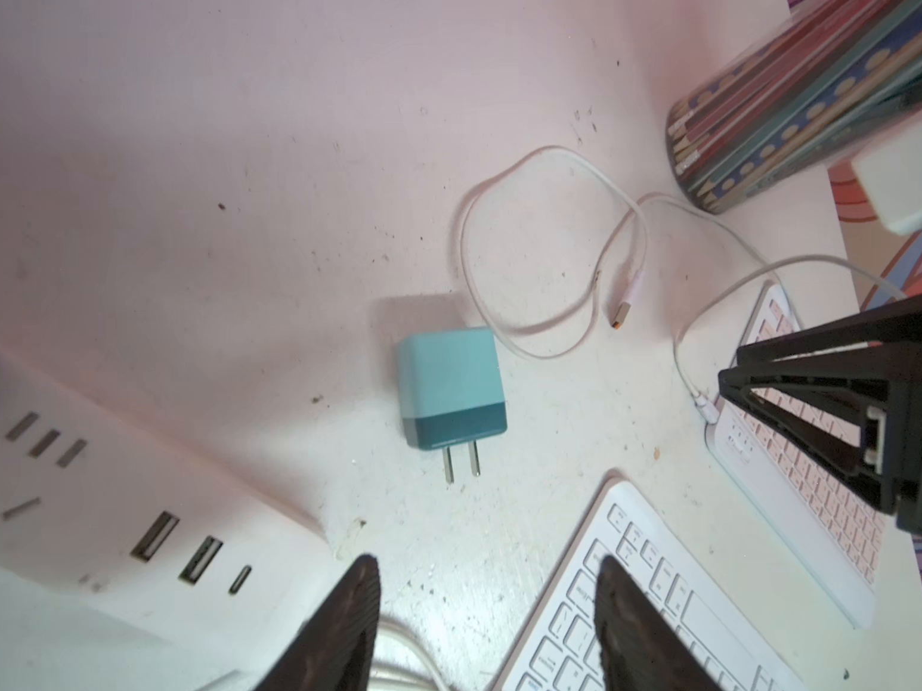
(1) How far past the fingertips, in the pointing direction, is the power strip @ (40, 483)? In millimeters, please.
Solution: ~18 millimeters
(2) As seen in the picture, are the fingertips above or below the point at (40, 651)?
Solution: above
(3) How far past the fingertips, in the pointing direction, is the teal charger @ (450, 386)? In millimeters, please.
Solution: ~77 millimeters
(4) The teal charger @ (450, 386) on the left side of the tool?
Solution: yes
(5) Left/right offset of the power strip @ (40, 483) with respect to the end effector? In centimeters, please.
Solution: 12 centimeters to the left
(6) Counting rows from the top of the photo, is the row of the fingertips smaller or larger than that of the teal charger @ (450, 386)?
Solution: larger
